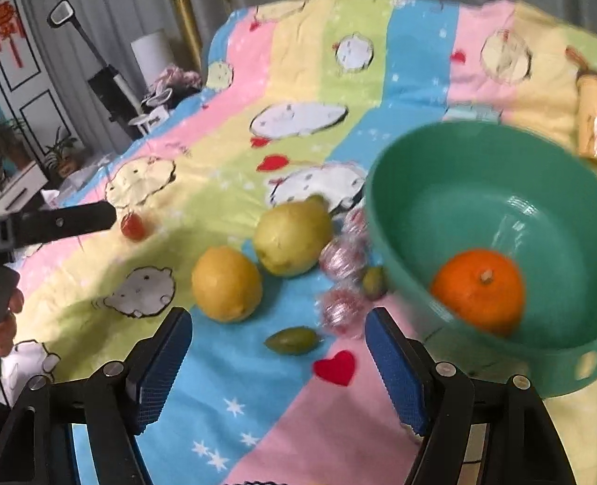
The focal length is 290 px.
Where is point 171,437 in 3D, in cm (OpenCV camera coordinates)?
(-8.1, 13.1, 14.6)

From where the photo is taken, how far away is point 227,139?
44.0cm

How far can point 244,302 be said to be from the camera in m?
0.191

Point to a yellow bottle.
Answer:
(593, 128)

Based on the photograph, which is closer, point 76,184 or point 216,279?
point 216,279

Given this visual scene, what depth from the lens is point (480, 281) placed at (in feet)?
0.453

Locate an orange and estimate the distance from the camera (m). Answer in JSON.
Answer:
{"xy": [479, 290], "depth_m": 0.136}

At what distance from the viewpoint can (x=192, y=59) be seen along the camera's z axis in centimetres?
103.8

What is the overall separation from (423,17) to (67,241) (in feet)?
2.278

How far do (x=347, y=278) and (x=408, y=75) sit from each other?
411 mm

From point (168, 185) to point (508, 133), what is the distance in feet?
1.358

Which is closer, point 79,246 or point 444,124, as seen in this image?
point 444,124

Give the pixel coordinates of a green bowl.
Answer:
(561, 177)

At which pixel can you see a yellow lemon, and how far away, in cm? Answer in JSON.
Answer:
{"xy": [226, 284], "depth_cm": 18.7}

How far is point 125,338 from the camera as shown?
209mm

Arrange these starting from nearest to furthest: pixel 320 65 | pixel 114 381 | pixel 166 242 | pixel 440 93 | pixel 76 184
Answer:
pixel 114 381 < pixel 166 242 < pixel 440 93 < pixel 320 65 < pixel 76 184

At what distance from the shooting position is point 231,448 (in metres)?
0.139

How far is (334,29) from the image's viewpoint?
43.2 centimetres

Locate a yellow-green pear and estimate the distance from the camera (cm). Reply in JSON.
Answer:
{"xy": [292, 238], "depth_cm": 20.5}

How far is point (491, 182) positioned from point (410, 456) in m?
0.232

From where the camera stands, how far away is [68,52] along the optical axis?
1.120 meters

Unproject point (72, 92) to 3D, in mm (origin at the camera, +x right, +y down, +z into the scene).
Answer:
(-1626, -1095, 1400)
